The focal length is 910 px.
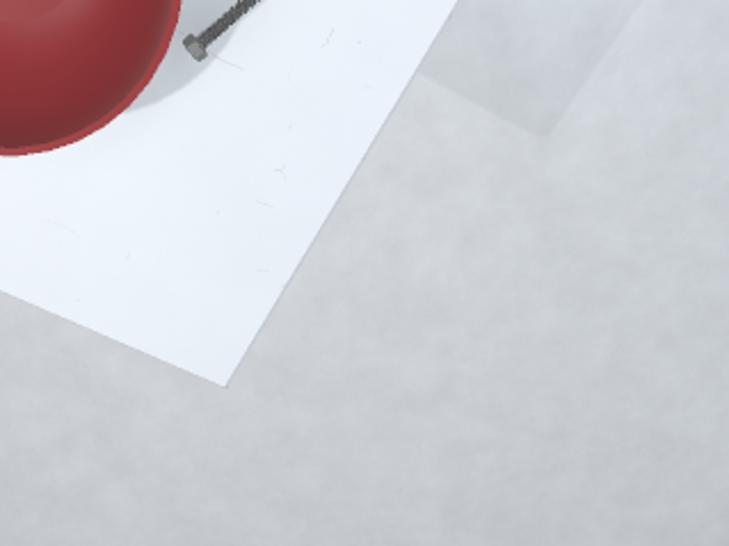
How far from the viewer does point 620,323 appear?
1361mm

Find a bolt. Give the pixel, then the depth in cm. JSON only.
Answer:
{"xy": [222, 23], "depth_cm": 35.0}

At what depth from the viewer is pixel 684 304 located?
4.478 ft

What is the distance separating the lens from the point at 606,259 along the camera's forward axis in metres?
1.314

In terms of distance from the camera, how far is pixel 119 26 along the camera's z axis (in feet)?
1.094

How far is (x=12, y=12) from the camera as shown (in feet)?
1.098
